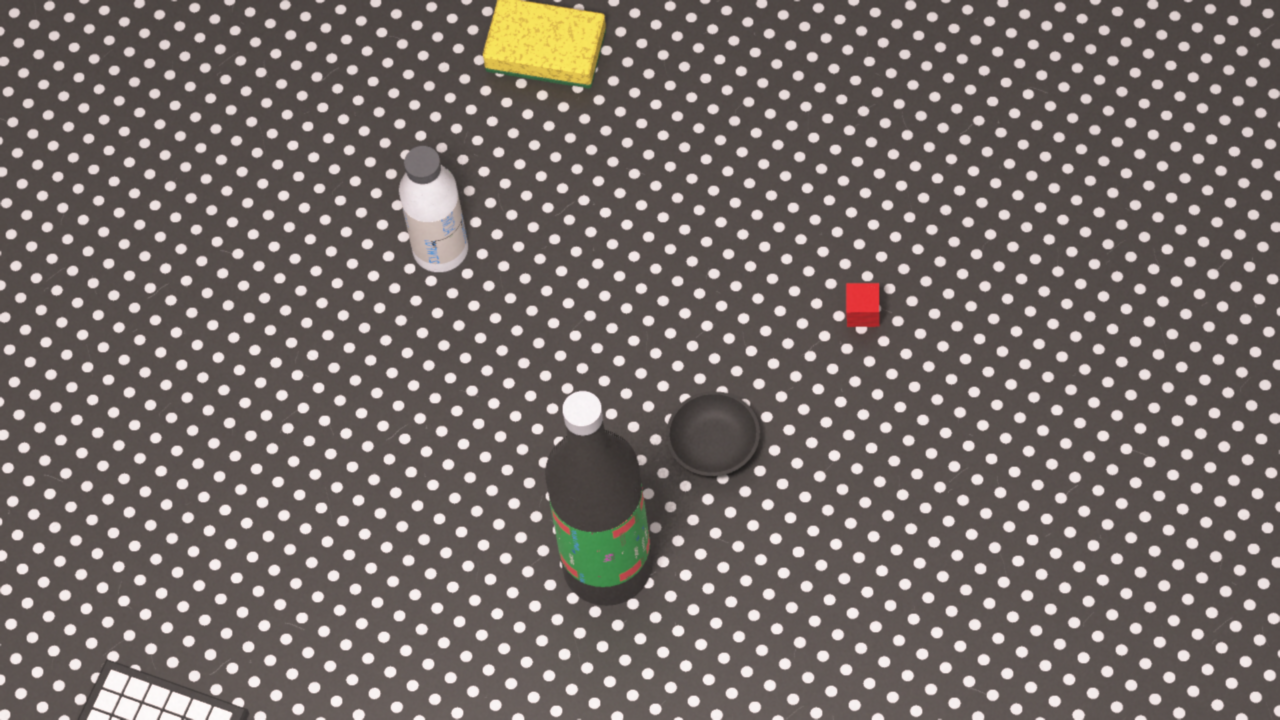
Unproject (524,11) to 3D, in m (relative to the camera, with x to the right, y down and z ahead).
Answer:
(-0.103, -0.311, 3.847)

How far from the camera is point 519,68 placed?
3.834m

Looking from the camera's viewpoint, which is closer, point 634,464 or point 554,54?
point 634,464

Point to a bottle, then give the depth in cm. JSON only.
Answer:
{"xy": [432, 211], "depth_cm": 367.0}

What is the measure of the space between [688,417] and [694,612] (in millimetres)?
177

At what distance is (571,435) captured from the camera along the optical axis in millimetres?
3383

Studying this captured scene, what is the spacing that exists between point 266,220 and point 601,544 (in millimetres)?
501

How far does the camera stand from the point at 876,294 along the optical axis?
145.68 inches

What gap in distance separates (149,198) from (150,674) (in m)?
0.461

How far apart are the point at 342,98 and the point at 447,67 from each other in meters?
0.098

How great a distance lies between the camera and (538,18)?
3.843 metres

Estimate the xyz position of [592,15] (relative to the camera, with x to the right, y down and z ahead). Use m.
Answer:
(-0.042, -0.307, 3.841)

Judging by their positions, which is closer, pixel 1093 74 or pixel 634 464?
pixel 634 464

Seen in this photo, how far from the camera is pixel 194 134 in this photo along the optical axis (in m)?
3.843

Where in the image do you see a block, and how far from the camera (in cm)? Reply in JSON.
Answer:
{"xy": [862, 304], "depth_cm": 369.7}

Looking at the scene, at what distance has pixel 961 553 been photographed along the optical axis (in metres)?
3.618

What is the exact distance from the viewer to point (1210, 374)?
367.9 centimetres

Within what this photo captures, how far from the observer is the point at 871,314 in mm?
3697
